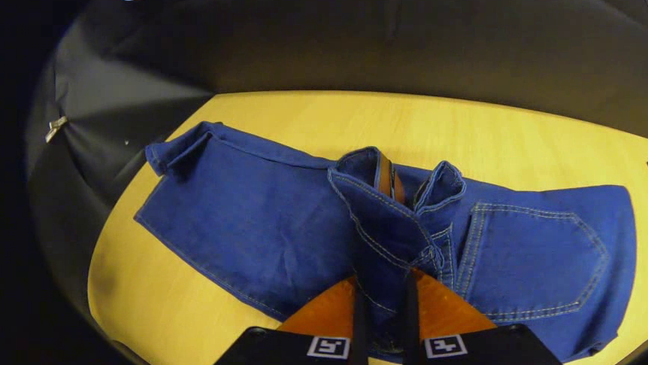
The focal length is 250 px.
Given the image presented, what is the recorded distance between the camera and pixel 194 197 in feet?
0.967

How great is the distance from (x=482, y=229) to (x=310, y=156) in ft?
0.658

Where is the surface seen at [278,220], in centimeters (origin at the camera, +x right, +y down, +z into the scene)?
(-4.7, 4.4, 23.9)

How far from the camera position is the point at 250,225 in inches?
9.77

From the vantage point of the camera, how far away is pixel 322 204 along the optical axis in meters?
0.231

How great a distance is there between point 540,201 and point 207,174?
395 millimetres

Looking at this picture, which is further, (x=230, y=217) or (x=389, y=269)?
(x=230, y=217)

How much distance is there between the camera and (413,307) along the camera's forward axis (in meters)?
0.093

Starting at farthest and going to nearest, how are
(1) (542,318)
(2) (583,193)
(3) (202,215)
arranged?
(3) (202,215), (2) (583,193), (1) (542,318)

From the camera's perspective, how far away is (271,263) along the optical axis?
0.699 feet

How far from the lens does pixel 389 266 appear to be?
152 mm

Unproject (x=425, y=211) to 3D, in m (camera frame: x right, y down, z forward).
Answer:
(0.080, 0.028, 0.178)

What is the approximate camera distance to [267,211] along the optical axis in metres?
0.252

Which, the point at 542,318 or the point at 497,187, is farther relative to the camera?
the point at 497,187

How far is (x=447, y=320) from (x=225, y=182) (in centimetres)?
29.0

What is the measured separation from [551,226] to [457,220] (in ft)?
0.305

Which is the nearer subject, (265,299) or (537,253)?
(537,253)

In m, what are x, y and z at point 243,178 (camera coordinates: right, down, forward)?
(-0.101, -0.004, 0.291)

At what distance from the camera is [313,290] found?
0.181 m

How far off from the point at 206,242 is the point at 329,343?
0.747 ft

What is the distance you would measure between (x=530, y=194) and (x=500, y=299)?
121mm

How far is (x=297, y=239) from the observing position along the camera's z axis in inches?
8.61

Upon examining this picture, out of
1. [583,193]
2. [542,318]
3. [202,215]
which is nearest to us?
[542,318]
